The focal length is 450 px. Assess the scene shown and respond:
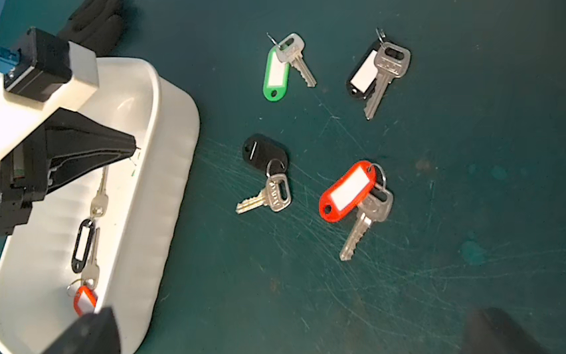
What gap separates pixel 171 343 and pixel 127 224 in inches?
3.93

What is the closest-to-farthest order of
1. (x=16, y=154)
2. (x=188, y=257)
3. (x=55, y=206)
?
(x=16, y=154), (x=188, y=257), (x=55, y=206)

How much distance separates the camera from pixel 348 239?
12.43 inches

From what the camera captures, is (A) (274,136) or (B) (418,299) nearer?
(B) (418,299)

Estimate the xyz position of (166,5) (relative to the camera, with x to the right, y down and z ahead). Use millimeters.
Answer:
(-134, -185, 488)

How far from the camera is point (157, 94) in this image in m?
0.362

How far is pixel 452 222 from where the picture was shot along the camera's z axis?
281 mm

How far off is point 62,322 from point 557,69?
0.459m

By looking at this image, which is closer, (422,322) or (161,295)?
(422,322)

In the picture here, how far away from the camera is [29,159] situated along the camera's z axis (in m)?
0.305

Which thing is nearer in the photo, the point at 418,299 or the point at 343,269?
the point at 418,299

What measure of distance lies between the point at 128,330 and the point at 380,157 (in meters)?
0.239

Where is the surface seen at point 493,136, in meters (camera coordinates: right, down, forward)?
(0.129, -0.025, 0.275)

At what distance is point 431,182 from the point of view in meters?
0.292

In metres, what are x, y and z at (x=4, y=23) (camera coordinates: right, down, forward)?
(-0.485, -0.251, 0.741)

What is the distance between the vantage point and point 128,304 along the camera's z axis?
14.77 inches

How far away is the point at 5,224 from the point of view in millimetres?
319

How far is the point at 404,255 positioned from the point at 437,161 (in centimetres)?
6.0

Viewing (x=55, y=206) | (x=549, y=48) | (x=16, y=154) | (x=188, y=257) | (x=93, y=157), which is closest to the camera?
(x=549, y=48)

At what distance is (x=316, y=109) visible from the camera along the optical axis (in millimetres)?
350

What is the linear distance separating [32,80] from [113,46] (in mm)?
284

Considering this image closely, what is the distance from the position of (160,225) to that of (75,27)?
12.00 inches

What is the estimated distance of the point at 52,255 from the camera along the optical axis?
18.46 inches
